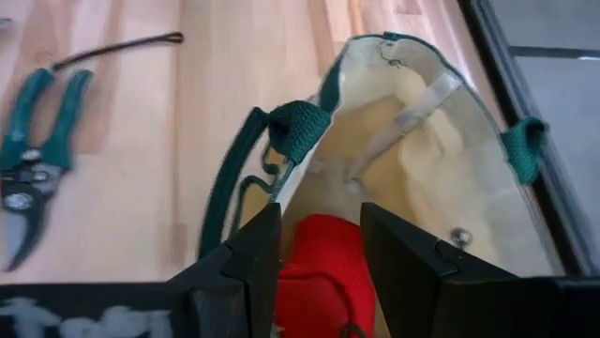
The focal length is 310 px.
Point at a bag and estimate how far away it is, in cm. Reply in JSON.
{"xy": [392, 141], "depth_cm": 19.6}
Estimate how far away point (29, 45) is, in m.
0.278
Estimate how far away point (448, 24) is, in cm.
38.3
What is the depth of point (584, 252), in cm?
28.2
